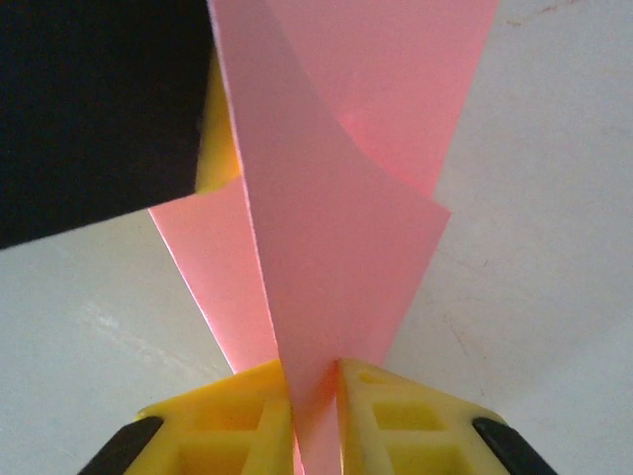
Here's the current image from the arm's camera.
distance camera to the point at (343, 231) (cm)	9.6
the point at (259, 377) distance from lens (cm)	7.9
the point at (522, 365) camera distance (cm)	11.2
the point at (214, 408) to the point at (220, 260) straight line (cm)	4.7
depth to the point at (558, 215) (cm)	10.8
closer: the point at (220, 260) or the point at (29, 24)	point at (29, 24)
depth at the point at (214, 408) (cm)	7.1
